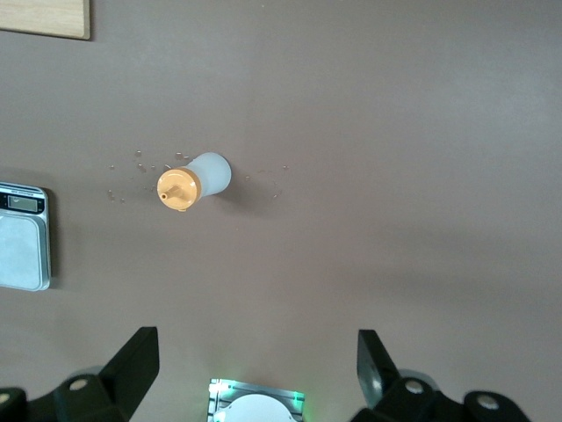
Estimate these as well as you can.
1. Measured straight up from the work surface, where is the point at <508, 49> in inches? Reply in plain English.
It's 0.0 in up.
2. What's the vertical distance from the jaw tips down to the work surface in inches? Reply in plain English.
The drop is 17.2 in.
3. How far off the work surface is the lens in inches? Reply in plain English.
The camera is at 22.9 in.
